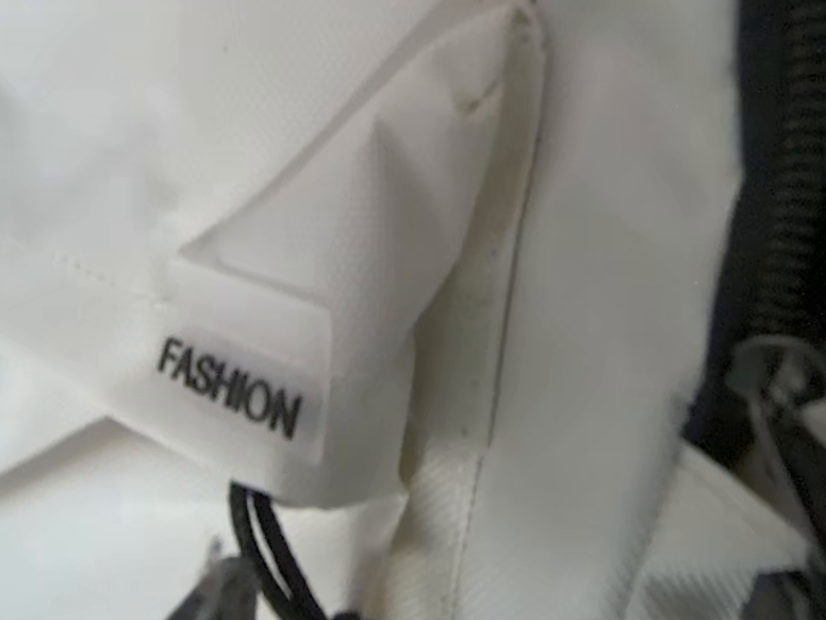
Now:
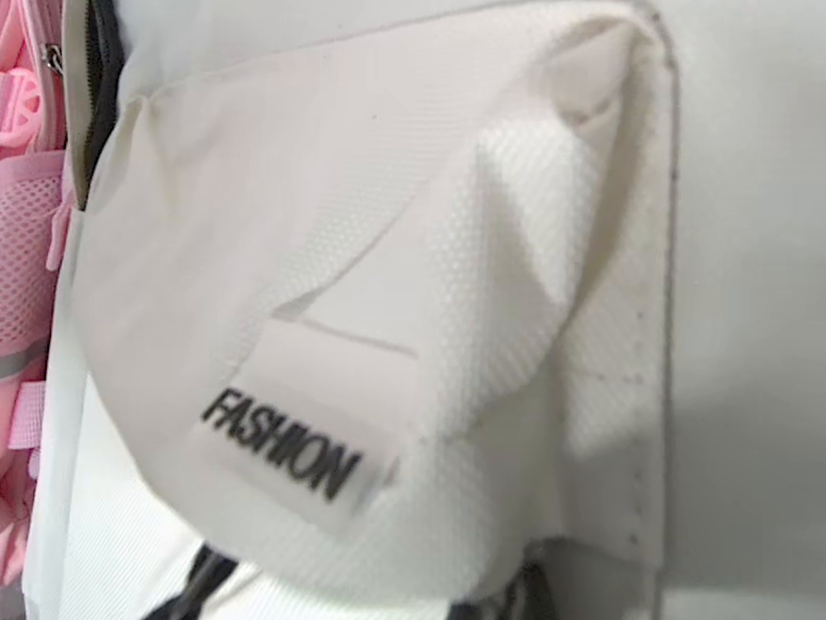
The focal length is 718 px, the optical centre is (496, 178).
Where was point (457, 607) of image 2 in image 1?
moved
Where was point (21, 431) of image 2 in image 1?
out of view
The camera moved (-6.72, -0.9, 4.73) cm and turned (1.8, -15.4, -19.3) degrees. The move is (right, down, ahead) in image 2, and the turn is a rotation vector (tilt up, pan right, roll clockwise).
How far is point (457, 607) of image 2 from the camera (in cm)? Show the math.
In image 1: it moved, so can't triangulate
Depth by eye ≈ 8.3 cm
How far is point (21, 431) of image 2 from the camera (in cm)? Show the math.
In image 1: out of view, so can't triangulate
Depth by eye ≈ 30.4 cm
